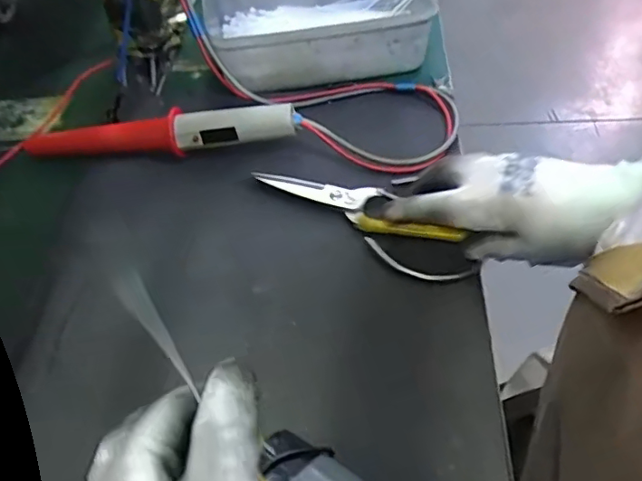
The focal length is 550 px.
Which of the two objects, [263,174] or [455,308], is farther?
[263,174]

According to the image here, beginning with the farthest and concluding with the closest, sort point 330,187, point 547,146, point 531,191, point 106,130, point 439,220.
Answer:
point 547,146, point 106,130, point 330,187, point 439,220, point 531,191

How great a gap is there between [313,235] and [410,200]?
0.267ft

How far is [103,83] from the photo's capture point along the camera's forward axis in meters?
0.581

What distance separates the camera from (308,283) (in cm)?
40.4

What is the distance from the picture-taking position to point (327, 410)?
0.347 m

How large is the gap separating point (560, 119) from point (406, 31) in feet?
4.035

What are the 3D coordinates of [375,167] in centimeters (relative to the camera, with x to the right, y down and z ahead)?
(4.6, -6.2, 46.8)

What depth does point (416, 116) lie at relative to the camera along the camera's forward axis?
20.22 inches

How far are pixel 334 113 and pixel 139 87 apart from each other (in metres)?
0.208

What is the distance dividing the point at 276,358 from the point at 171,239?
0.141 metres

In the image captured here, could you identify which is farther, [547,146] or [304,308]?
[547,146]

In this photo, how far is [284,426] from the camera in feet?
1.124

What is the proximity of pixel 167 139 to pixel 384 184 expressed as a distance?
20.0 centimetres

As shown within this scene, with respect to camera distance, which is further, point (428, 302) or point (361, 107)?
point (361, 107)

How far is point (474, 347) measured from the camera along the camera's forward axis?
36.4 centimetres

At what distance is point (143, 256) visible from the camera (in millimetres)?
430

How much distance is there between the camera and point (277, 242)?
42.4 centimetres

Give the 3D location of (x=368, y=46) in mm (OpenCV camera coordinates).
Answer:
(46, -186, 525)

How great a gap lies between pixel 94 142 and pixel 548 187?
394mm

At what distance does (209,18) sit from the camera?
610 mm

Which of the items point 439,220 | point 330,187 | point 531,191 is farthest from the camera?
point 330,187

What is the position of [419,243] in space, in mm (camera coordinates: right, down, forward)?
(75, 2, 416)
